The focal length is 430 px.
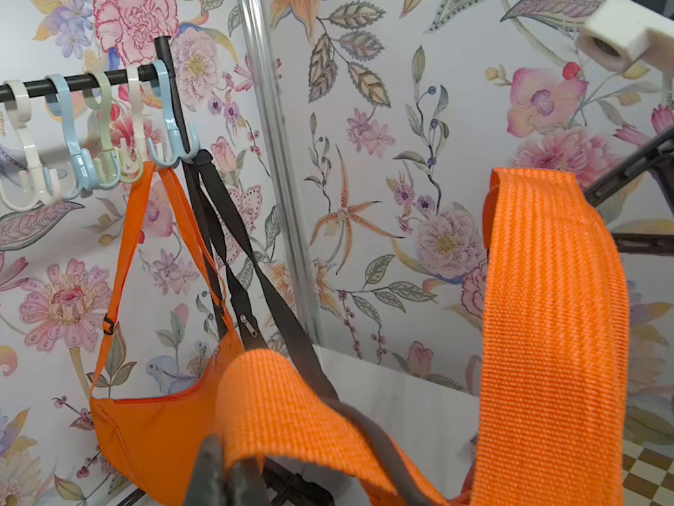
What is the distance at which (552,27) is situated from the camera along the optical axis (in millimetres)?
610

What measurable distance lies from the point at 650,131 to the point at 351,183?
41.5 cm

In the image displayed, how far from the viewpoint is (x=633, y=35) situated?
25.5cm

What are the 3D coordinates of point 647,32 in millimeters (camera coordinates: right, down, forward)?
(150, -105, 256)

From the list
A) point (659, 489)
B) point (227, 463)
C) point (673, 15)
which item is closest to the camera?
point (227, 463)

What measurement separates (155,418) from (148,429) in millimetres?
17

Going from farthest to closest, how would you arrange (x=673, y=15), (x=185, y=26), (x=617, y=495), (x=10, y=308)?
1. (x=185, y=26)
2. (x=10, y=308)
3. (x=673, y=15)
4. (x=617, y=495)

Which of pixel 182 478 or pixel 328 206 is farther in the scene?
pixel 328 206

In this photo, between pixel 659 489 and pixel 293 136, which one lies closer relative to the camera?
pixel 659 489

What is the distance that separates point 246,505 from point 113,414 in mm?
603

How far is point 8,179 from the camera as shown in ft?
1.70

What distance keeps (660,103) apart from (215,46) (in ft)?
2.15

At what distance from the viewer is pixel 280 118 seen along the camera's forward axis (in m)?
0.89

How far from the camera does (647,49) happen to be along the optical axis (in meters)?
0.27

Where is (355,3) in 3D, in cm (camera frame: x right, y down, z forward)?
(2.6, -39.1, 72.6)

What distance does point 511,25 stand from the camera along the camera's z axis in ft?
2.07

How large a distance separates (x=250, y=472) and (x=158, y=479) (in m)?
0.62

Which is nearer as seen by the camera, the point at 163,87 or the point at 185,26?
the point at 163,87

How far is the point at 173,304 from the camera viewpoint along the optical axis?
76.5 cm

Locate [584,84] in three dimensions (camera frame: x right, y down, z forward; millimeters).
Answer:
(293, -200, 617)

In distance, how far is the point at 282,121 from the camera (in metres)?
0.89

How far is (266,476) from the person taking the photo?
2.148ft

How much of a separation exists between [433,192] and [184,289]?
46.6cm
